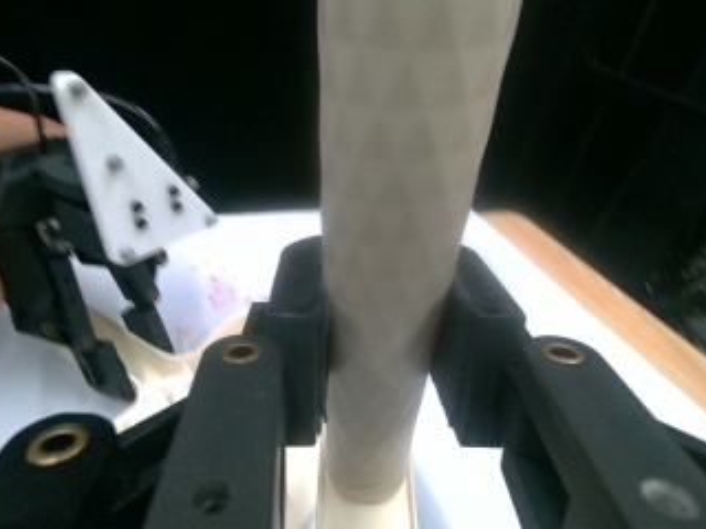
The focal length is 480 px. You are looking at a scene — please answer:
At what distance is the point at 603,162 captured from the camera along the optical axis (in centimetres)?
126.6

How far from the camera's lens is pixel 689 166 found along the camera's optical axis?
1235mm

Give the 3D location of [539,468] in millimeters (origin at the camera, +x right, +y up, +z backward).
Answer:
(27, -30, -71)

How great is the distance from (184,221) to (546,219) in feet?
4.46

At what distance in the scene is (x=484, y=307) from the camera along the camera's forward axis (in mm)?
80

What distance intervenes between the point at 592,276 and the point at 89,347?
47.6cm

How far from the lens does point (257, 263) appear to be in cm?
39.1

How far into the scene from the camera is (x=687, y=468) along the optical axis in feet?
0.17

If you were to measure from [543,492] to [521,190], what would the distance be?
56.86 inches

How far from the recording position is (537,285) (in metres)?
0.45

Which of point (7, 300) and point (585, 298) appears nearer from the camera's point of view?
point (7, 300)

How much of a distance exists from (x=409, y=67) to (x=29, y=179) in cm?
20.3

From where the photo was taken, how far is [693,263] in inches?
62.45

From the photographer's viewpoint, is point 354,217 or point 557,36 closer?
point 354,217

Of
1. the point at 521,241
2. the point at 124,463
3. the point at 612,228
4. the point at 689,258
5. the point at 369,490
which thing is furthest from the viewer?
the point at 689,258

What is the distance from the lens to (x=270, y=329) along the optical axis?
0.08 metres

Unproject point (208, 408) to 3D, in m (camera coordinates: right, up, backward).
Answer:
(-0.018, -0.018, -0.060)

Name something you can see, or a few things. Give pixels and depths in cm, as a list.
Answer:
- pale brush handle (400, 199): 7.0 cm
